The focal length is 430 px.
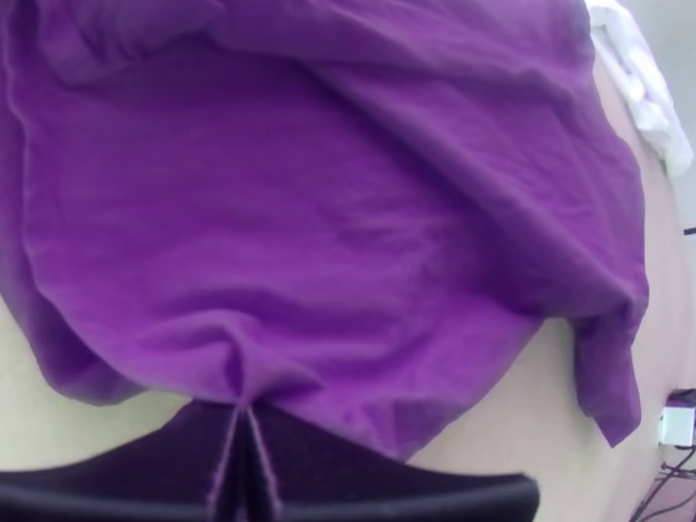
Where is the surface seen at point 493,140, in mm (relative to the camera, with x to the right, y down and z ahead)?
(92, -73, 247)

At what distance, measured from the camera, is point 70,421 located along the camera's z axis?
0.125 m

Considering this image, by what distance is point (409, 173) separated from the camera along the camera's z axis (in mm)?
215

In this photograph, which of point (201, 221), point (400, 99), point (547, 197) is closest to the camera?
point (201, 221)

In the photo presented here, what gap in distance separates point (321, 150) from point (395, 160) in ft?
0.131

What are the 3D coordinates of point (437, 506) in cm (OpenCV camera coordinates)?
(1.1, 2.5, 3.9)

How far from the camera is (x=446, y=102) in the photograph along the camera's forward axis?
0.230m

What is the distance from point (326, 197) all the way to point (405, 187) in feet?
0.145

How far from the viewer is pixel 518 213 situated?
0.720 ft

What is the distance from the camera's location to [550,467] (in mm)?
279

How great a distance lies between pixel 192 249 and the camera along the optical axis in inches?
6.12

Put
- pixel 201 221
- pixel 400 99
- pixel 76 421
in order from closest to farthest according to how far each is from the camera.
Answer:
pixel 76 421, pixel 201 221, pixel 400 99

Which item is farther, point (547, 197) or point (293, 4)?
point (547, 197)

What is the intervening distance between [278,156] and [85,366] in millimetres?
119

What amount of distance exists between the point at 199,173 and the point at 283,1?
0.085 meters

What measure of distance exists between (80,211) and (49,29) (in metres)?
0.088

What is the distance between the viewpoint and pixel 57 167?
0.134 meters

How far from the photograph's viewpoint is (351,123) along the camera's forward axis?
8.09 inches

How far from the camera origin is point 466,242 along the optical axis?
22.1 cm

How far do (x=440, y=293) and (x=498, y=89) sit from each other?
154 mm

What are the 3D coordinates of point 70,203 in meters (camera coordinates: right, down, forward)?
(-0.101, -0.024, 0.135)

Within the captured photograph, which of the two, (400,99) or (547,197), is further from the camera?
(547,197)
